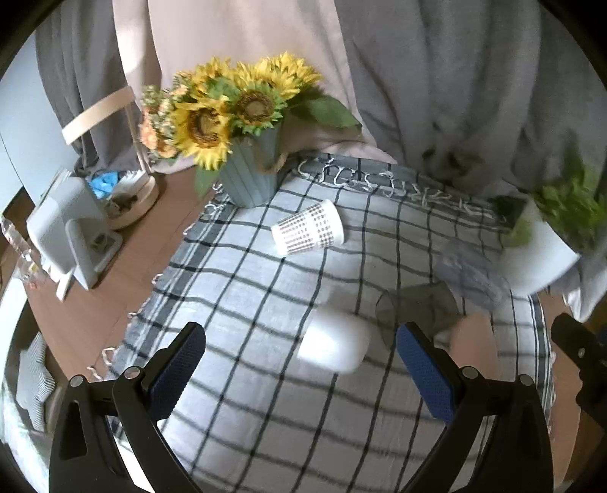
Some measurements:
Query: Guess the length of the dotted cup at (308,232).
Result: ~97 mm.
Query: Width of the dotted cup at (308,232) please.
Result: ~57 mm.
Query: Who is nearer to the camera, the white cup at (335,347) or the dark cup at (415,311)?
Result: The white cup.
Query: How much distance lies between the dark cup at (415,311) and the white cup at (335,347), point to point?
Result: ~131 mm.
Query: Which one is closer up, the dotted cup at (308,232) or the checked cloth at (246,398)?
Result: The checked cloth.
